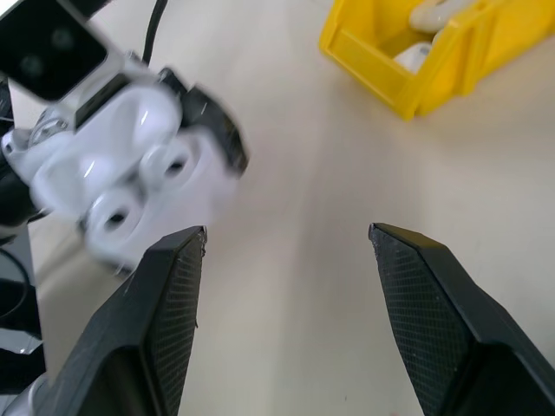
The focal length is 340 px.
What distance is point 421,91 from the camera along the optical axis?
0.228 meters

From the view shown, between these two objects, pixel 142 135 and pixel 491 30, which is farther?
pixel 491 30

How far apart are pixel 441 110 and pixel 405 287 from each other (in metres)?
0.208

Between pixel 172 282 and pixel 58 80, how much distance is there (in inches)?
5.37

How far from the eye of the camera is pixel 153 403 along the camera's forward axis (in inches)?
2.42

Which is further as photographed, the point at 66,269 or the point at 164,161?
the point at 66,269

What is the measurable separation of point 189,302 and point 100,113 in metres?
0.089

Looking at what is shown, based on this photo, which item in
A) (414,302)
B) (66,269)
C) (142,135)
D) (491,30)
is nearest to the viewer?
(414,302)

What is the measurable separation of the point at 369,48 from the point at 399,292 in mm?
223

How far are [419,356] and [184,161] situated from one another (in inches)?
4.23

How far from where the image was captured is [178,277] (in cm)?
7.3

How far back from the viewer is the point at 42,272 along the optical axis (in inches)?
12.06

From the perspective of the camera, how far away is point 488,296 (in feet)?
0.211

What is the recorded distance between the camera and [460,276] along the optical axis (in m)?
0.068

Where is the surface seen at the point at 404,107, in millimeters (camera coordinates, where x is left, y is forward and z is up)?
(-93, 242, 71)

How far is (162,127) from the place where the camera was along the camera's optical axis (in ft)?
0.441

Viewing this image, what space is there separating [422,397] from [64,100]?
0.183m

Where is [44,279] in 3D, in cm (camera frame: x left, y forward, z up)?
(20.3, 30.1, -6.3)

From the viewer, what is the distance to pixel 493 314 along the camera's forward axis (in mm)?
60

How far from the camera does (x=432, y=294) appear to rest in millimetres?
67

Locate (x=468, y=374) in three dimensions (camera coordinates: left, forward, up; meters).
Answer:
(-0.034, 0.059, -0.029)

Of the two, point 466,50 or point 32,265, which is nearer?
point 466,50

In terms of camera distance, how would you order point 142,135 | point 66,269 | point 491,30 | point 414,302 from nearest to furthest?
point 414,302
point 142,135
point 491,30
point 66,269
